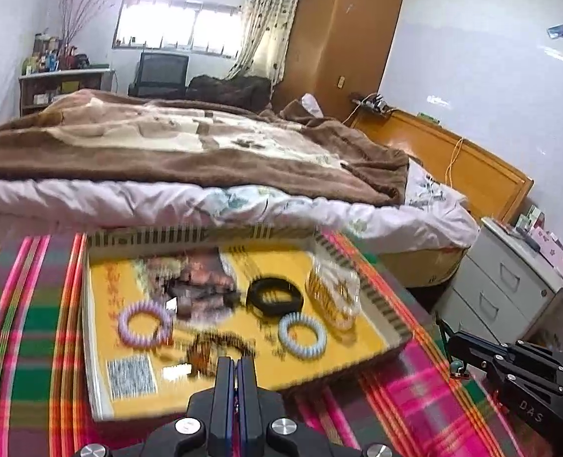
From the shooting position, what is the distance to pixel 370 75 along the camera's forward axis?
2.177m

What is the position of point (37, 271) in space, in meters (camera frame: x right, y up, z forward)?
(-0.279, -0.037, 0.269)

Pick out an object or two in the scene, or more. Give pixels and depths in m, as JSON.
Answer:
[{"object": "wooden wardrobe", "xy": [335, 31], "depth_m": 1.937}, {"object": "brown blanket", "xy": [161, 146], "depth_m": 0.904}]

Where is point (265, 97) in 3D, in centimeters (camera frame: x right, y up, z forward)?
(-11.2, 118.2, 258.6)

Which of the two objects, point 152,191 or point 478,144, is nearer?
point 152,191

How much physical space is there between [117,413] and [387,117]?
226.7cm

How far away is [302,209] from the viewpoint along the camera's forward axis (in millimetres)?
763

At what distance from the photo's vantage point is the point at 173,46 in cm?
234.7

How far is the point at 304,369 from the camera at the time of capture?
27.0 centimetres

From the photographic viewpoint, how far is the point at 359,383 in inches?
10.83

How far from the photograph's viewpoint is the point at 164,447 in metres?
0.052

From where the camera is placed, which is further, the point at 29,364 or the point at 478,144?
the point at 478,144

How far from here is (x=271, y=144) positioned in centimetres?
132.9

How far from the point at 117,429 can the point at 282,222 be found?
0.610 m

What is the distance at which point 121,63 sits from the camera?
7.135ft

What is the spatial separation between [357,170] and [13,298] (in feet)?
4.268

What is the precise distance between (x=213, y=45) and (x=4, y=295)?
2913 millimetres

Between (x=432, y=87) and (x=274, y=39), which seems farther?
(x=274, y=39)
